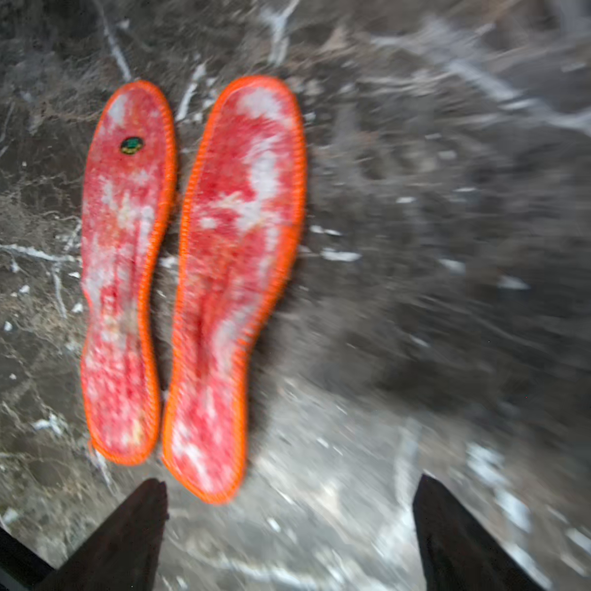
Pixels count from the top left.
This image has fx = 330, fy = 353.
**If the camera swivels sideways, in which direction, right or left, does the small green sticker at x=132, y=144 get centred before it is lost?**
left

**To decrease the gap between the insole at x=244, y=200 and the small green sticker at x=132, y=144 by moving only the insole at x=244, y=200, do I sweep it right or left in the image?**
left

